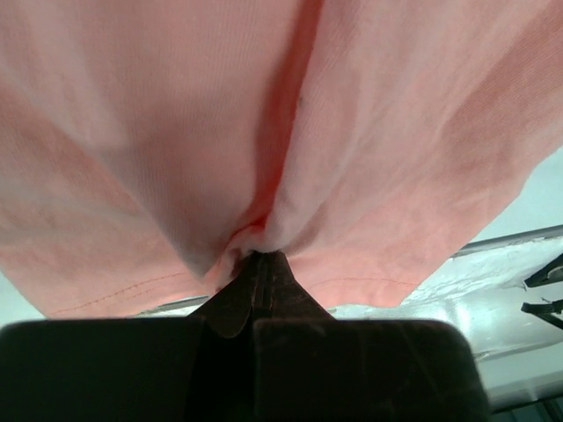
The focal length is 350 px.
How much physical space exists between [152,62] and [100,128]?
0.02 m

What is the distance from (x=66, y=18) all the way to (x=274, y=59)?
44mm

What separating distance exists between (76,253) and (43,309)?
0.04 meters

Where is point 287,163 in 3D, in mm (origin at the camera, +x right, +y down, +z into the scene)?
(1, -16, 107)

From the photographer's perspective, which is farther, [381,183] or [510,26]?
[381,183]

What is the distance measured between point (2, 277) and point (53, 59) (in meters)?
0.10

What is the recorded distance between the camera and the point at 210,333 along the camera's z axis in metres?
0.04

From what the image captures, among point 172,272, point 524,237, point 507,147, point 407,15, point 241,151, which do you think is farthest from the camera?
point 524,237

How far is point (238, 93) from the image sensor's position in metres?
0.09

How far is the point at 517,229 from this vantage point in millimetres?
197

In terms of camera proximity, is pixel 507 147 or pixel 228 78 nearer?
pixel 228 78

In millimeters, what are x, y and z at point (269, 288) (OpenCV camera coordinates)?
(-4, 20, 97)

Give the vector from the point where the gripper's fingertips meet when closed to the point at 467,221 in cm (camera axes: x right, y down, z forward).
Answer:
(9.0, -1.4, 0.6)

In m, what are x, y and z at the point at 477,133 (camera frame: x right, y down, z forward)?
(0.067, -0.029, 0.119)

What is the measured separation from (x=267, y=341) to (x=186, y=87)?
70 millimetres

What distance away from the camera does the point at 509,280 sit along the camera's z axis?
0.911 ft

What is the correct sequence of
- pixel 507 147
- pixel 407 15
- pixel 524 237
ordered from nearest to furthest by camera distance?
pixel 407 15, pixel 507 147, pixel 524 237

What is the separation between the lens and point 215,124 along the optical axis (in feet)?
0.31

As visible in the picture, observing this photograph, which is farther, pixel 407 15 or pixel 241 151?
pixel 241 151

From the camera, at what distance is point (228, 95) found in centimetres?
8.8

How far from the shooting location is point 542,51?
0.10 m

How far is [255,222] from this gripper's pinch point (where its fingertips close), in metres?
0.03

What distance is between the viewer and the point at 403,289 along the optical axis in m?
0.20

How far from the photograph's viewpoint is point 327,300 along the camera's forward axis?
193mm

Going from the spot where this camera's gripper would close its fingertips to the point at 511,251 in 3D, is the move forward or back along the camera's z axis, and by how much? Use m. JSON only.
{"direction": "forward", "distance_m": 0.074}

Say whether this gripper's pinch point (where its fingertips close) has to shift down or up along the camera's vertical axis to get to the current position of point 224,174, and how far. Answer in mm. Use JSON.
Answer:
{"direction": "up", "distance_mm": 29}

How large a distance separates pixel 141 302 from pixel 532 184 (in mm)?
192
